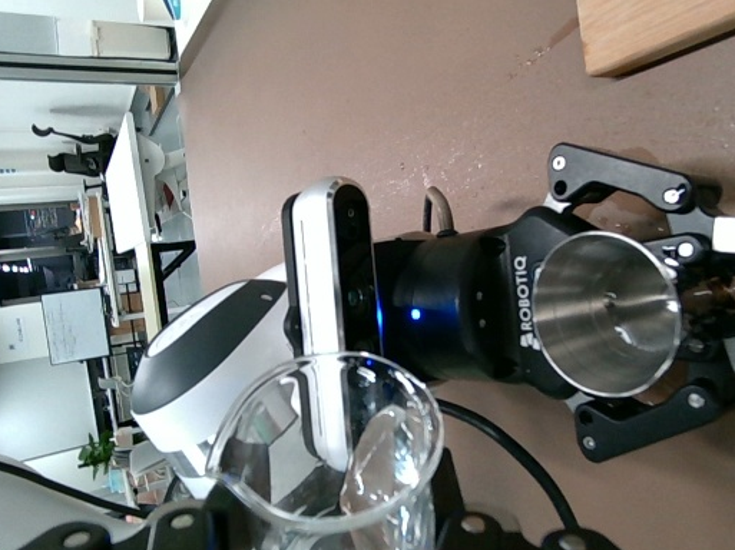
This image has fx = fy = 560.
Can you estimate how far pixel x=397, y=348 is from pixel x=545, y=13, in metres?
~0.209 m
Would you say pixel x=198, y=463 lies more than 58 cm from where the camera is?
no
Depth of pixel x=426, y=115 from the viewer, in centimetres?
~42.1 cm
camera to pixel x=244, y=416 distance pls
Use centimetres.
~14.4 cm
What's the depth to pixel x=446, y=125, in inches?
~15.8 in
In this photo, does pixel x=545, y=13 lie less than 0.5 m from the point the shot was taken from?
yes
